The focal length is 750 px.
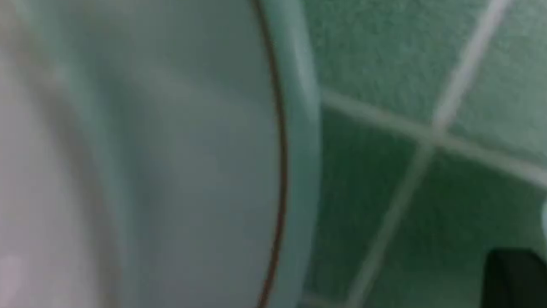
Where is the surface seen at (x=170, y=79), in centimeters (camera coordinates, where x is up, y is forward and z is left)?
(1.3, 13.0, 1.8)

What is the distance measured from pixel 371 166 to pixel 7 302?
7.2 centimetres

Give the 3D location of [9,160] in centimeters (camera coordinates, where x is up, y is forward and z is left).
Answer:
(-0.1, 13.6, 4.6)

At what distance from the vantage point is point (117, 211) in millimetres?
138

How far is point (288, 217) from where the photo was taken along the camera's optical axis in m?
0.138

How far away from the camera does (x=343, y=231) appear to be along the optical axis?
0.150 m

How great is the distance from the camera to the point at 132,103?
0.132 meters

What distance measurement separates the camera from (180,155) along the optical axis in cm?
13.5

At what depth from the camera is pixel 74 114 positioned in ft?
0.430

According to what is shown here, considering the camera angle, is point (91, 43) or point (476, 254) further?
point (476, 254)

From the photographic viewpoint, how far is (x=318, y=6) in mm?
135

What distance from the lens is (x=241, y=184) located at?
0.135 meters

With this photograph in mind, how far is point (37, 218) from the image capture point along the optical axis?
0.139 metres

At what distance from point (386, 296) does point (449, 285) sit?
0.013 meters

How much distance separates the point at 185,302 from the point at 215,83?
4.3 cm

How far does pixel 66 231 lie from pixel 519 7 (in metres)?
0.091

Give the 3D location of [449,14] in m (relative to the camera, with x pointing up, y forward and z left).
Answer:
(0.025, 0.133, -0.032)

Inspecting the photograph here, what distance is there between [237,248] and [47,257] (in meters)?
0.034

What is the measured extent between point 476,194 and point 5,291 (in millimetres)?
90
